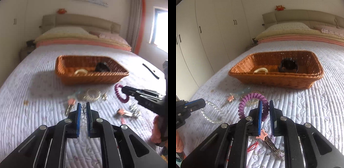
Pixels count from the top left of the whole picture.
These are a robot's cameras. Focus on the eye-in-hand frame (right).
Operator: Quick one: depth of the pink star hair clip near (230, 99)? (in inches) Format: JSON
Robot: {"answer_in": 8.9}
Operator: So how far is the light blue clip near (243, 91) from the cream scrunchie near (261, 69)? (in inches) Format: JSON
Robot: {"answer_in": 3.9}
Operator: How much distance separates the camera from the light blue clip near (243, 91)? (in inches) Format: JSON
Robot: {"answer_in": 9.7}
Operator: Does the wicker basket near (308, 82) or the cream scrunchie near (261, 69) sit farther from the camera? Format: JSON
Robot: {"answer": "cream scrunchie"}
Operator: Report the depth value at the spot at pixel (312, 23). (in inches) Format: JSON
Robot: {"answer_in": 36.1}
